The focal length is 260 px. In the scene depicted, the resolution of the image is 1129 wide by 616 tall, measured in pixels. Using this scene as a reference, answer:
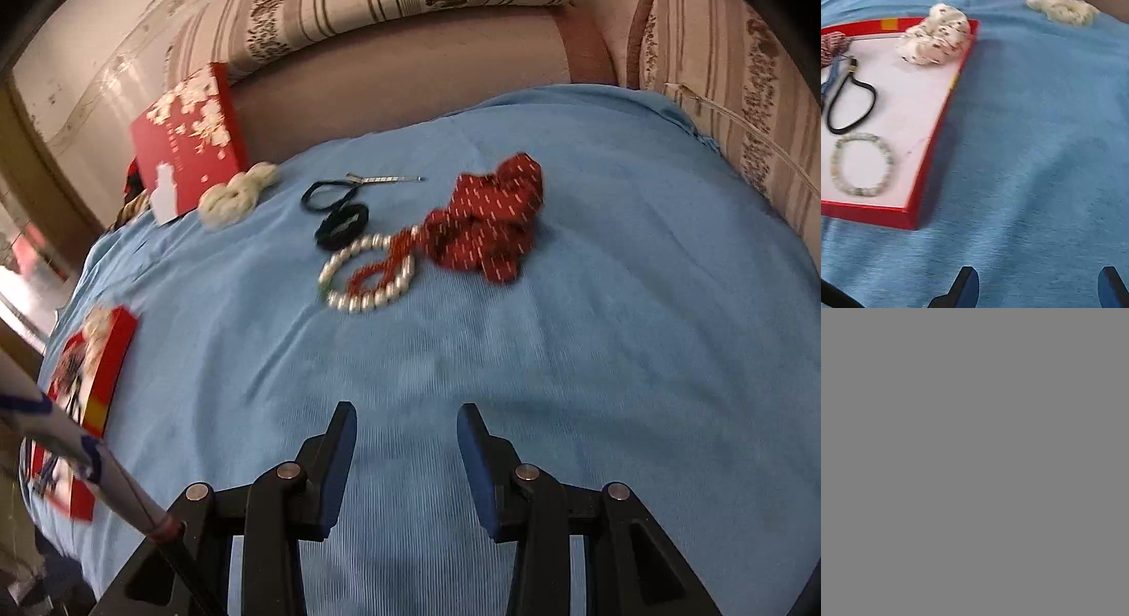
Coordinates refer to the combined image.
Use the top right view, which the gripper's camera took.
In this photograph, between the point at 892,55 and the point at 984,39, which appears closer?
the point at 892,55

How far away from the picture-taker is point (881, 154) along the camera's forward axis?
0.667ft

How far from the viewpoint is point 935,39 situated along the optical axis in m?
0.265

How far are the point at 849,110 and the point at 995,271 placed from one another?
0.648 ft

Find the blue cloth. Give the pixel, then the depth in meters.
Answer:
(1063, 157), 0.208 meters

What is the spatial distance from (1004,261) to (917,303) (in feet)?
0.204

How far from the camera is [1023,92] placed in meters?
0.261

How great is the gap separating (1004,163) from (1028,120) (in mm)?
57

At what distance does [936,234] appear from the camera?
0.165 m

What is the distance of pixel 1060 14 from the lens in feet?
1.270

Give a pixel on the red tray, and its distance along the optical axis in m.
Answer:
(938, 123), 0.201 m

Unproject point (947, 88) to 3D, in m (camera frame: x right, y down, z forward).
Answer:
(-0.029, -0.065, 0.255)

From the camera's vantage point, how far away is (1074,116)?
24.4 cm

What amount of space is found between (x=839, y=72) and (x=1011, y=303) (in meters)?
0.295

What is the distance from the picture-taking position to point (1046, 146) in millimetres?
215

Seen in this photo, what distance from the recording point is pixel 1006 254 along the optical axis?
15.6 cm

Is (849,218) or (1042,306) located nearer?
(1042,306)

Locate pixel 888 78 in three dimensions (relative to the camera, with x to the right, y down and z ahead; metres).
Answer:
(-0.096, -0.083, 0.265)
